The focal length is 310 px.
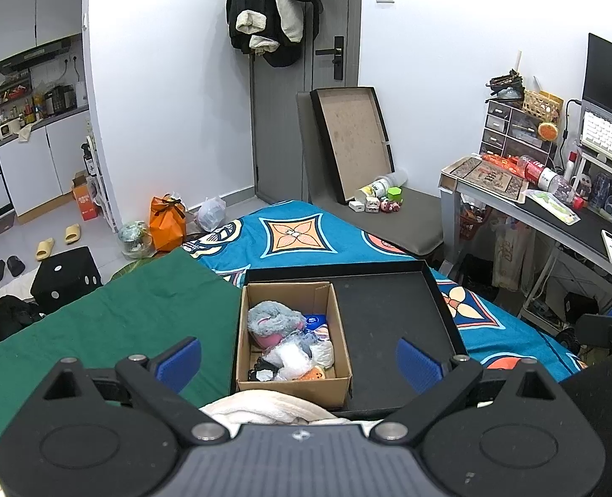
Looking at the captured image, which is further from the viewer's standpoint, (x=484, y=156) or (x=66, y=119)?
(x=66, y=119)

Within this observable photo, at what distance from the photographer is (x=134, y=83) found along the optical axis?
49.24 inches

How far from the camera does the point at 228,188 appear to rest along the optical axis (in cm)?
196.1

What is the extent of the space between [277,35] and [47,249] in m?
1.828

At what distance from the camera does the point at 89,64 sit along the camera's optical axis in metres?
1.060

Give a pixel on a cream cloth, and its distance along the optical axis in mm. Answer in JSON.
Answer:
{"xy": [262, 408], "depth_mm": 361}

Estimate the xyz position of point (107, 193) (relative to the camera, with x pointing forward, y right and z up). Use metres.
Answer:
(1.487, -1.107, 0.323)

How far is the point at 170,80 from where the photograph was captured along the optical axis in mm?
1381

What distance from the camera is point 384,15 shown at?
0.979m

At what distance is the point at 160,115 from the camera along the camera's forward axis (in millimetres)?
1441

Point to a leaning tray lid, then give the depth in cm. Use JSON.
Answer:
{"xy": [354, 144], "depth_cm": 115.5}

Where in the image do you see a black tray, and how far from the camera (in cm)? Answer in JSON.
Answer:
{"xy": [389, 320], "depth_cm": 61.1}

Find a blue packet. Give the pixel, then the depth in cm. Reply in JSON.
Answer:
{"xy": [314, 320], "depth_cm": 57.2}

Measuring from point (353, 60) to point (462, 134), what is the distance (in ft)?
1.884

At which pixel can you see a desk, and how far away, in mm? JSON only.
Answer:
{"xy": [555, 223], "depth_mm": 510}

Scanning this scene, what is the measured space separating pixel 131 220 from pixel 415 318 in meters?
1.559

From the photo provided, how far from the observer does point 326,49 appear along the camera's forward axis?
124.2 cm

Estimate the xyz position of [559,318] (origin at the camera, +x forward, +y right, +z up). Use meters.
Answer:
(0.808, 0.889, -0.228)

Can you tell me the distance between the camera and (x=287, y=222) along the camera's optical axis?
92.5 centimetres

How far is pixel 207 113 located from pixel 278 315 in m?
1.518

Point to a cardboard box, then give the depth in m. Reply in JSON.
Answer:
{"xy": [291, 388], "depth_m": 0.394}

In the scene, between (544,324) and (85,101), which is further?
(85,101)
